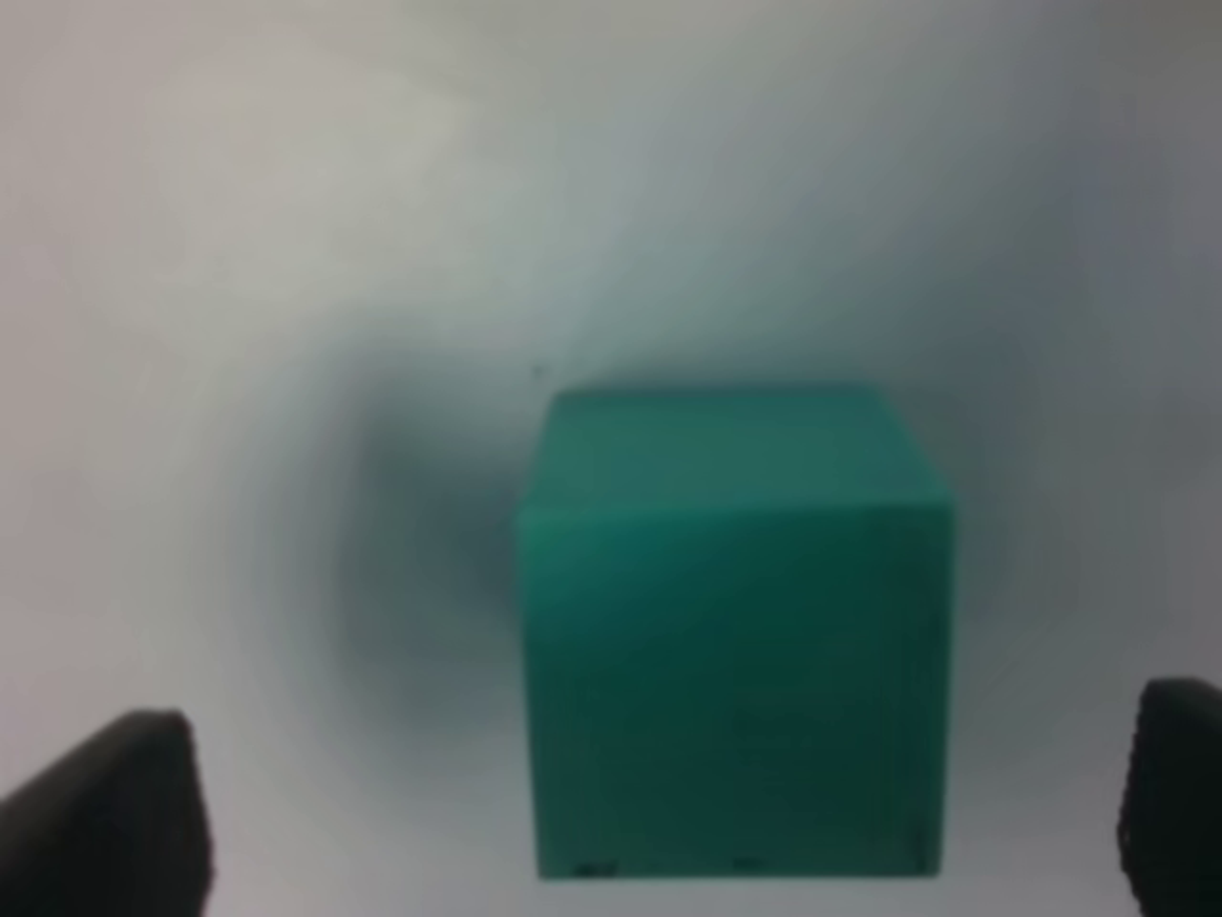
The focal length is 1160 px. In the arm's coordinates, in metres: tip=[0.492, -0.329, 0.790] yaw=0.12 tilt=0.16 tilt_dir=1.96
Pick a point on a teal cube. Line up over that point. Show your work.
Teal cube: pixel (736, 633)
Going straight down, the gripper lands at: (639, 749)
Offset right in the image ≈ 0.008 m
Offset up in the image ≈ 0.017 m
Image right, in the arm's axes = (cos(yaw), sin(yaw)) = (cos(0.12), sin(0.12)) = (0.993, 0.120)
Image up, in the arm's axes = (-sin(yaw), cos(yaw)) = (-0.120, 0.993)
Move = offset right × image right + offset up × image up = 0.008 × (0.993, 0.120) + 0.017 × (-0.120, 0.993) = (0.006, 0.018) m
New position = tip + move = (0.492, -0.329) + (0.006, 0.018) = (0.498, -0.311) m
Length of the move = √(0.006² + 0.018²) = 0.019 m
Lined up to begin with (within 0.02 m)? 0.019 < 0.02, so yes
